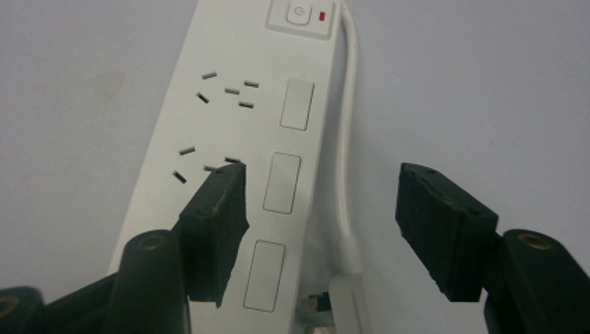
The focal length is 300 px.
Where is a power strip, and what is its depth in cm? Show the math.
Pixel: (242, 114)
Opposite edges: (150, 148), (315, 174)
Apparent span = √((315 − 150)² + (174 − 148)²) = 167 px
Real span ≈ 8.4 cm
Depth = focal length × real span / apparent span = 300 × 8.4 / 167 = 15.1 cm
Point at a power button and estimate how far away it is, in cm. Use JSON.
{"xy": [299, 16], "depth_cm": 17.6}
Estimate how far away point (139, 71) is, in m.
0.190
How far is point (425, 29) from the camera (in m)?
0.211
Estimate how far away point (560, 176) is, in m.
0.186
